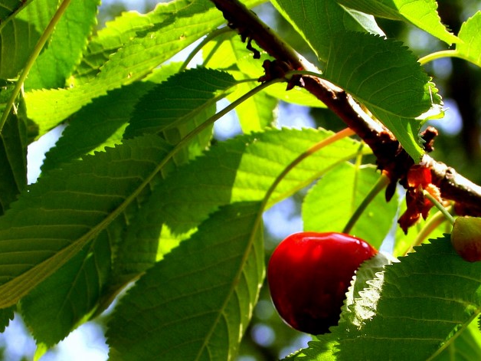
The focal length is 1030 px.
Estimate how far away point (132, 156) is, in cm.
21.1
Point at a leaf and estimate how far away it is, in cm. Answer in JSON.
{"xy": [38, 233], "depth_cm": 19.9}
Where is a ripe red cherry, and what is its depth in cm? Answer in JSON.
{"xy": [314, 277], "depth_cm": 22.9}
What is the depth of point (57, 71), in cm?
23.6
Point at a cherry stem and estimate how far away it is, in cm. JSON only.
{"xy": [366, 202], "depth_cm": 24.3}
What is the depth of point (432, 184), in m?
0.223
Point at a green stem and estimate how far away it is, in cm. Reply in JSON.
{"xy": [302, 157], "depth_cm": 24.3}
